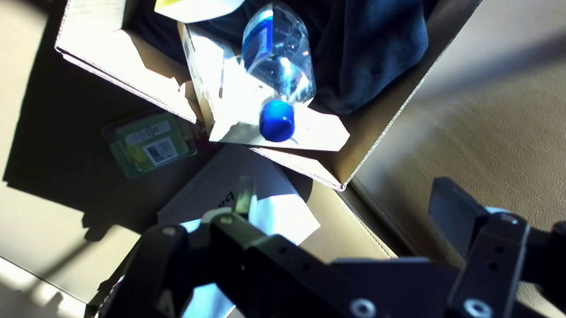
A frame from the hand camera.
Teleop here, how wide is the round blue cap so I can set the jaws? Answer in a sentence.
To fit around the round blue cap, the fingers should spread 2.8 cm.
which one is more distant the round blue cap or the box @ <97, 45>
Answer in a sentence.
From the camera's viewpoint, the farther of the round blue cap and the box @ <97, 45> is the box.
